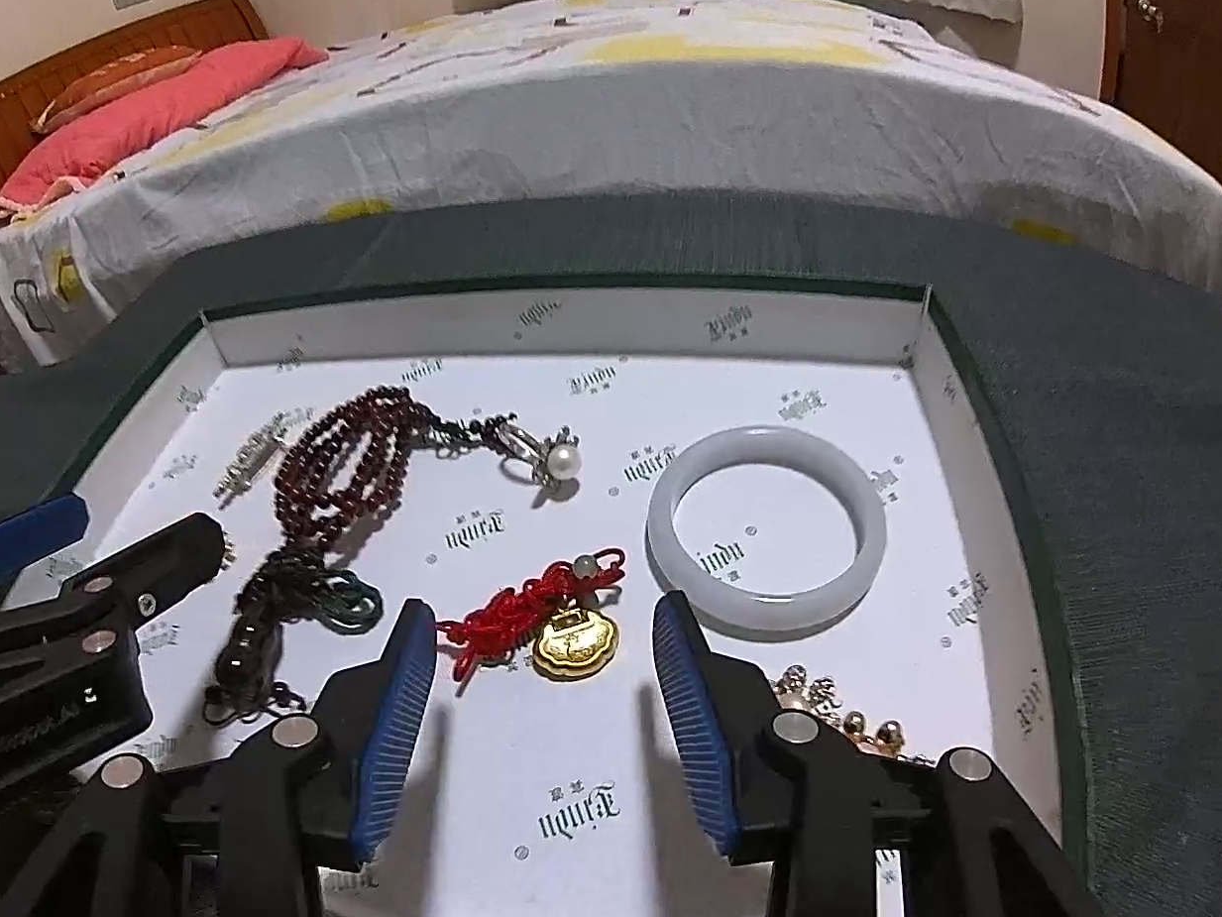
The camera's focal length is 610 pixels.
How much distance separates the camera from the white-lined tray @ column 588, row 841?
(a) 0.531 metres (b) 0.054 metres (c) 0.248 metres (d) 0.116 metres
(d) 0.116 metres
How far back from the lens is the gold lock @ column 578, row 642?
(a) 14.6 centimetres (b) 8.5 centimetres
(a) 14.6 centimetres
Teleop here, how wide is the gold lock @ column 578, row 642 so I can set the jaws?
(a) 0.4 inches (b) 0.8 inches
(b) 0.8 inches
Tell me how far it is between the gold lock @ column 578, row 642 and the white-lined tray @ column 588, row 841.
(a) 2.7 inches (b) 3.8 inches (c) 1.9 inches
(c) 1.9 inches
